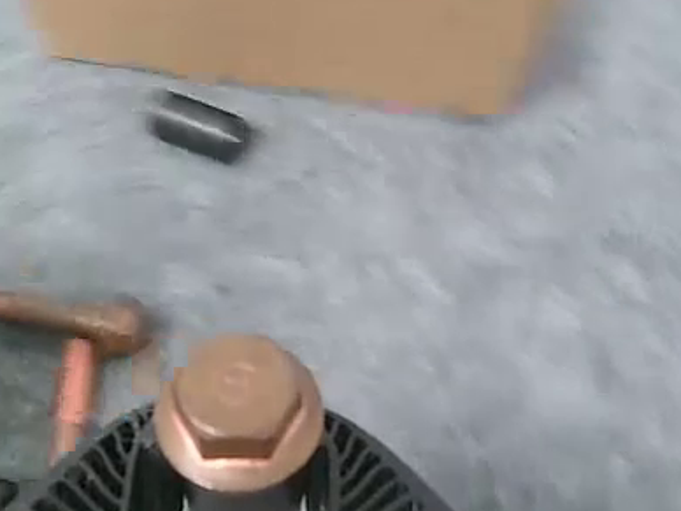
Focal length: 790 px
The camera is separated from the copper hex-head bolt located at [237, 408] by 10 cm.
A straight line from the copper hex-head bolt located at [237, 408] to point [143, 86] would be 23 cm long.
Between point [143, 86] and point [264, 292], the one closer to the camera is point [264, 292].
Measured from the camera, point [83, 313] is 24 cm away.
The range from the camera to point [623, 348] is 26 cm.
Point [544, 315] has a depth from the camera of 27 cm.
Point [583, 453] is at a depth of 24 cm.
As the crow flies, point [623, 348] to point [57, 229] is 19 cm.
